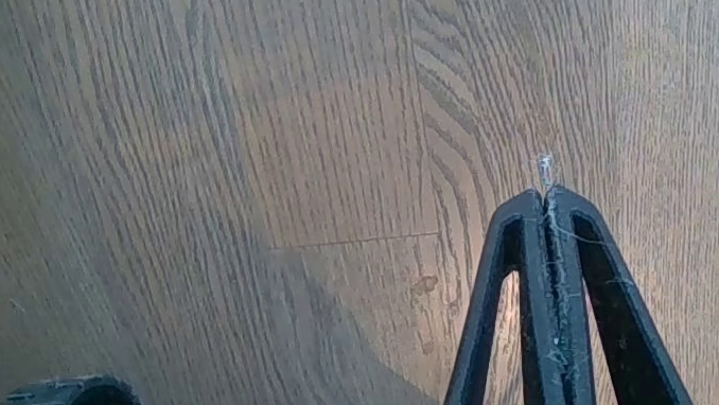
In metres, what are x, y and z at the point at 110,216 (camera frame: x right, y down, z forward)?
(-0.171, 0.012, 0.521)

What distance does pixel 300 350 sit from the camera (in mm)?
534

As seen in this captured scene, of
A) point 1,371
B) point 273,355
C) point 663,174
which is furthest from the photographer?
point 1,371

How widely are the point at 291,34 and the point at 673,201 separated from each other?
0.273 metres

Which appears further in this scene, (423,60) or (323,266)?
(323,266)

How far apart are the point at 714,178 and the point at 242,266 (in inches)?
13.29

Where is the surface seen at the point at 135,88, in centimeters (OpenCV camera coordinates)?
(-14.2, -7.3, 48.3)

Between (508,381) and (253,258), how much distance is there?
0.211 m

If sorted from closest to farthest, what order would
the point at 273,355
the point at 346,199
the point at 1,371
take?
the point at 346,199, the point at 273,355, the point at 1,371

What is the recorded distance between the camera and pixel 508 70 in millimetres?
429

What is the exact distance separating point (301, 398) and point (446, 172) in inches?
8.74

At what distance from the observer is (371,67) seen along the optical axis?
447 millimetres

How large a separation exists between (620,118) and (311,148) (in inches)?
8.12

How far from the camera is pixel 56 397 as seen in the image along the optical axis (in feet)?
1.651

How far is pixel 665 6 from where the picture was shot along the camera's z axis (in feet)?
1.298

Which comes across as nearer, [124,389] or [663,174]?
[663,174]

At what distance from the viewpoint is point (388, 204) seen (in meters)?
0.477

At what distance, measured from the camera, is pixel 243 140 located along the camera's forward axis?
0.482m

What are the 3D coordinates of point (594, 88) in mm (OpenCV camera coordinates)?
(149, -73, 421)

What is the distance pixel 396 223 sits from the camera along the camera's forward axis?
481 mm

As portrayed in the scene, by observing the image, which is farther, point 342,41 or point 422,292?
point 422,292

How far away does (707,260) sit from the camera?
44.2 centimetres

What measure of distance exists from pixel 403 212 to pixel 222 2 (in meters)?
0.174
